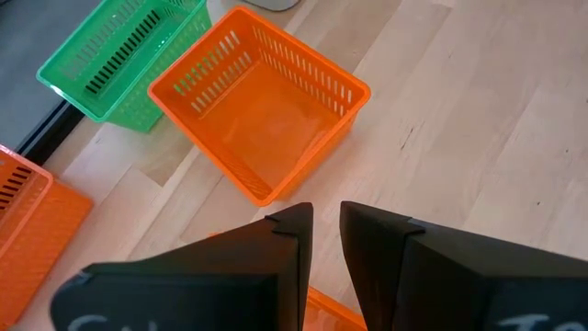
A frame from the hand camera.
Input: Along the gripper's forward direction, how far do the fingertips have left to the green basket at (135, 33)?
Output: 27.2 cm
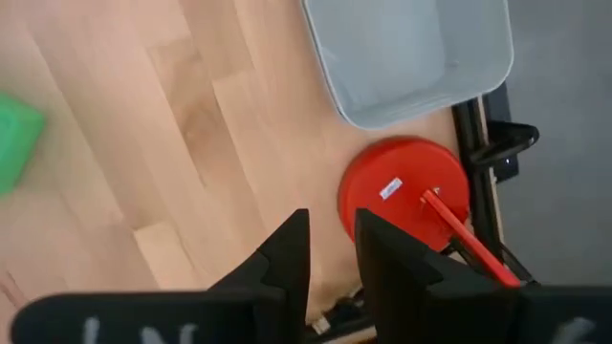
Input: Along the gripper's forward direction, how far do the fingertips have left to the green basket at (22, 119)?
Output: 18.2 cm
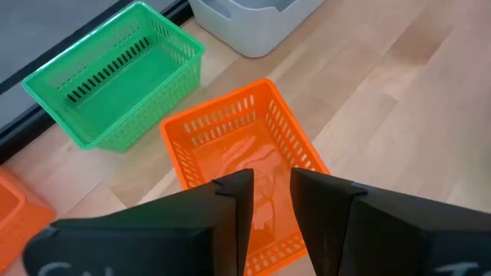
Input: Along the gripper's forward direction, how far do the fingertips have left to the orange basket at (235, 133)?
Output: 16.7 cm
